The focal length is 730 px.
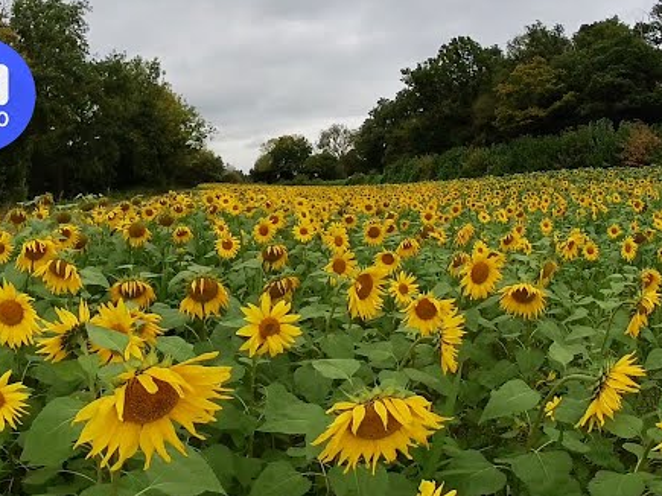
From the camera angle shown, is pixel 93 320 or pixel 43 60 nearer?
pixel 93 320

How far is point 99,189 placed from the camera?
50.4 ft

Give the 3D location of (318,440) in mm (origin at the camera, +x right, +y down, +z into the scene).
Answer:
(-18, 289, 1096)

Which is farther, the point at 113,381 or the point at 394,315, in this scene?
the point at 394,315

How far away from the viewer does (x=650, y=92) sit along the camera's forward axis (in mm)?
22754

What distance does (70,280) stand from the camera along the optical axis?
7.65 ft

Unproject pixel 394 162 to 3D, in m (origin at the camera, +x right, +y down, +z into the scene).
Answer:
(2.00, -2.69, 23.05)

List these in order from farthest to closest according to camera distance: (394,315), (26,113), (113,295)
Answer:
(26,113) > (394,315) > (113,295)

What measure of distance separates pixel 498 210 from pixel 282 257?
13.0 ft

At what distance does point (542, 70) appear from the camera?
89.9 feet

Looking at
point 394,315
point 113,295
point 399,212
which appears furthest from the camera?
point 399,212

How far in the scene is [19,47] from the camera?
18.3m

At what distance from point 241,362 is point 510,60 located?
31048 mm

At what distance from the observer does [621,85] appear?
80.5 feet

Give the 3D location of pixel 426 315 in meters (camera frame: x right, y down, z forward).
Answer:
(0.25, 0.18, 1.91)

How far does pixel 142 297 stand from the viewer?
2.02m

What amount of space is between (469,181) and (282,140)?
459cm

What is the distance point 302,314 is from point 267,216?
10.5 ft

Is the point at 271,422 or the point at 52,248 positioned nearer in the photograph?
the point at 271,422

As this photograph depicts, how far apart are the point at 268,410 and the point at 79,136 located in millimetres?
16723

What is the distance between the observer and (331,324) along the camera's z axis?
94.9 inches

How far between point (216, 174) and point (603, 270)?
11.4 metres

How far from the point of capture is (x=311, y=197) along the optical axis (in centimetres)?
829
